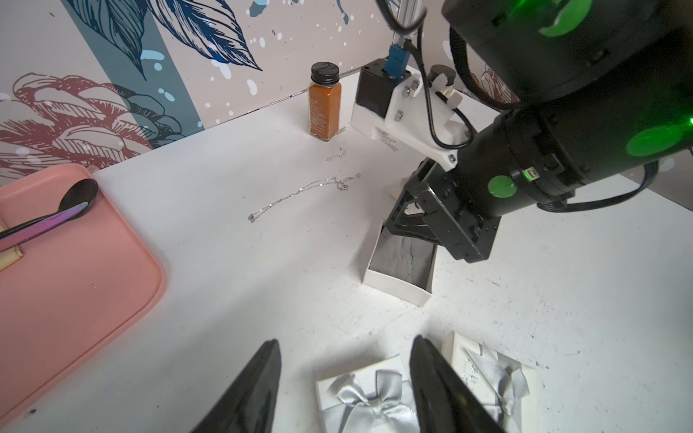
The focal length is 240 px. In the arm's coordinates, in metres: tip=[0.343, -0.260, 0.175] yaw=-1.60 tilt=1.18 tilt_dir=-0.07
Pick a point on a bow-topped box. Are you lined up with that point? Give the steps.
Bow-topped box: at (366, 397)
Going straight down, the gripper lands at: (332, 392)
Error right in the image ≈ 0.027 m
Error up in the image ≈ -0.002 m
Image right, in the arm's axes = (cos(yaw), sin(yaw)) = (cos(-1.60), sin(-1.60)) = (-0.029, -1.000)
Image up, in the arm's axes = (-sin(yaw), cos(yaw)) = (1.000, -0.029)
Move = error right · image right + error up · image up = 0.027 · (-0.029, -1.000) + (-0.002) · (1.000, -0.029) = (-0.003, -0.027) m
New position = tip + move = (0.343, -0.260) + (-0.003, -0.027) = (0.340, -0.287) m
Length of the move = √((-0.003)² + (-0.027)²) = 0.027 m
Lined up (within 0.02 m)? 0.027 ≥ 0.02, so no
